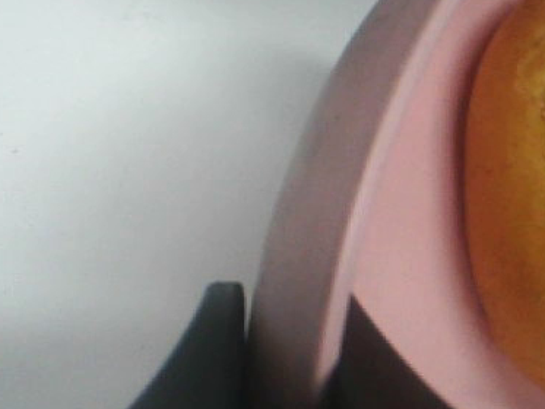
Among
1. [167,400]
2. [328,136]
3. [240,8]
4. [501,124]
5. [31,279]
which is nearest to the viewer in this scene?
[167,400]

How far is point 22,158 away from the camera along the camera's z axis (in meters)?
0.203

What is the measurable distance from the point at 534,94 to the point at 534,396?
69 millimetres

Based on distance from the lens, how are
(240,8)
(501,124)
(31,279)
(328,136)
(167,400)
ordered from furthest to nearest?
1. (240,8)
2. (31,279)
3. (501,124)
4. (328,136)
5. (167,400)

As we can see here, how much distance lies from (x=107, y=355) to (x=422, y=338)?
0.113 m

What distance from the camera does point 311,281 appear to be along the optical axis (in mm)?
91

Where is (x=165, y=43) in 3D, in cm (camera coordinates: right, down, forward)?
(-3.4, -5.2, 22.9)

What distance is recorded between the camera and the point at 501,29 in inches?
5.81

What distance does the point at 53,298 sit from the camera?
20.9 centimetres

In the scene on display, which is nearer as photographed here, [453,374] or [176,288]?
[453,374]

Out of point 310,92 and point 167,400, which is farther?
point 310,92

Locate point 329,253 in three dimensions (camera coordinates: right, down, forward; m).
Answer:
(0.007, 0.006, 0.089)

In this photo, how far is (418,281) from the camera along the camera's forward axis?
0.141 meters

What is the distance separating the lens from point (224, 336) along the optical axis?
9.7 centimetres

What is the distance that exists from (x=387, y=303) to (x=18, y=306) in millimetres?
114

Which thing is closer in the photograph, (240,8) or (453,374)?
(453,374)

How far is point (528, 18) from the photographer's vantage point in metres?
0.144

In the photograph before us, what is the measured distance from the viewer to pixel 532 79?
0.455 feet

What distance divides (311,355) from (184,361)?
0.050 ft

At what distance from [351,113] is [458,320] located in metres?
0.068

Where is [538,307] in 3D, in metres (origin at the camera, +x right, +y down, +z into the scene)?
(0.050, 0.019, 0.142)

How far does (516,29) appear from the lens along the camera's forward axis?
0.473 feet
